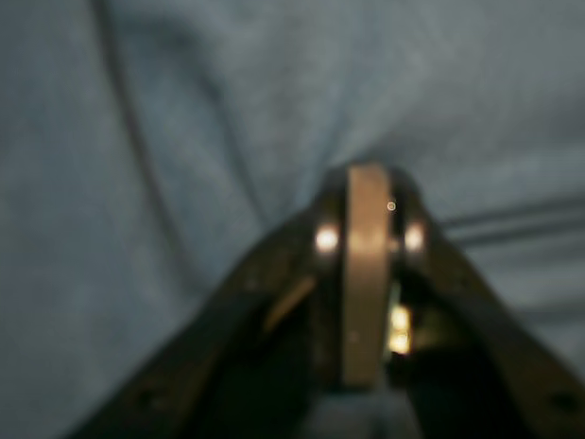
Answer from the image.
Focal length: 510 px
Taking depth into account, the spot at pixel (143, 394) and the spot at pixel (218, 359) are one centimetre apart.
Judging by eye, the spot at pixel (188, 373) is seven centimetres from the camera.
In camera coordinates, the spot at pixel (143, 394) has a depth of seven centimetres.
The estimated depth of the spot at pixel (184, 414) from the camera is six centimetres.
The 3D distance between the spot at pixel (487, 335) and the spot at pixel (184, 414) comes to four centimetres.
The distance of the spot at pixel (278, 255) from the spot at pixel (188, 373) is about three centimetres.
The estimated depth of the spot at pixel (278, 255) from the camera is ten centimetres.
Of the spot at pixel (218, 359) and the spot at pixel (490, 251), the camera is farther from the spot at pixel (490, 251).
